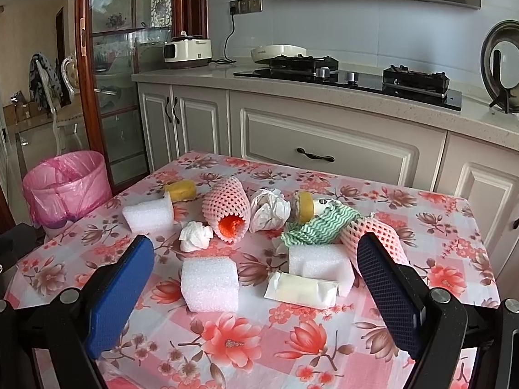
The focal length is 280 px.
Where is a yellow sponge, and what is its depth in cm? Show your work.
Pixel: (182, 190)
Edges: (168, 194), (196, 188)
Size in pixels = sqrt((196 - 168)**2 + (194 - 188)**2) = 29 px
Physical size ~ 6.1 cm
Distance from the camera = focal length * physical size / size in pixels = 280 * 6.1 / 29 = 58.9 cm
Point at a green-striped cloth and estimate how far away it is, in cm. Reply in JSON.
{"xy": [318, 228], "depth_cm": 38.3}
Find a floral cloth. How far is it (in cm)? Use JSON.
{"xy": [255, 342], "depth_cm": 29.1}
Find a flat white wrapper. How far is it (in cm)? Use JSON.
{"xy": [302, 290], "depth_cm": 34.1}
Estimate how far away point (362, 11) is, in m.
1.079
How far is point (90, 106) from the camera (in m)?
1.374
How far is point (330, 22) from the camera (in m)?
1.203
